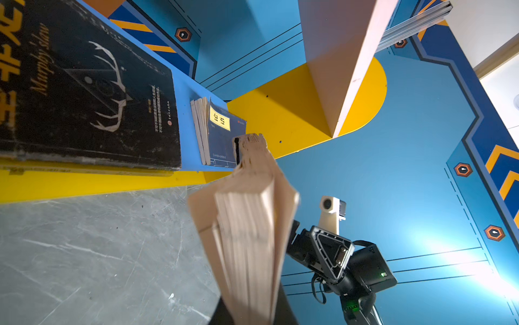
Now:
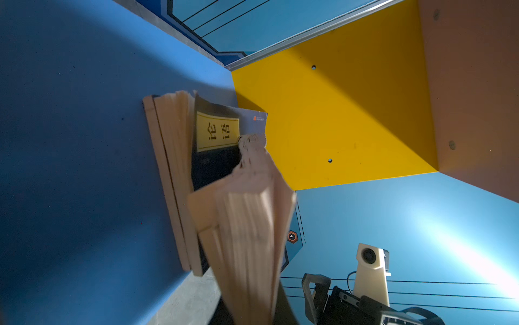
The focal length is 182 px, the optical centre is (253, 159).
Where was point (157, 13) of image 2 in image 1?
hidden
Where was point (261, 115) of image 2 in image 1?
[242, 121]
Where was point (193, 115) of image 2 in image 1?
[208, 108]
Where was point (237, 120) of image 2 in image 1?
[228, 119]
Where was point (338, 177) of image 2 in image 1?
[286, 150]
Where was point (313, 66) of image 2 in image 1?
[267, 95]
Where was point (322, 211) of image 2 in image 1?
[304, 209]
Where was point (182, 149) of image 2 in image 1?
[204, 116]
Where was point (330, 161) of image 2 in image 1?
[280, 141]
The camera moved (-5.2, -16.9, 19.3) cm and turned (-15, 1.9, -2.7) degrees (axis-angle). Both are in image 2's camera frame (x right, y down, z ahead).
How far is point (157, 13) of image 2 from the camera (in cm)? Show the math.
Same point in image 1: hidden, so can't triangulate
Depth by eye ≈ 37.5 cm
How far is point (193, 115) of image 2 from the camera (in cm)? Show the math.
Same point in image 1: (208, 108)
Lens distortion: small
Corrected for the turn = (208, 108) rotated by (15, -1.9, 2.7) degrees = (200, 48)
Shift in y = 48 - 115 = -67 px
Pixels from centre = 48 - 159 = -111 px
Depth = (focal length × move down - pixels from centre × move ahead) / shift = (182 × (-16.9) - (-111) × 19.3) / (-67) = (-3075.8 - (-2142.3)) / (-67) = -933.5 / (-67) = 13.9 cm
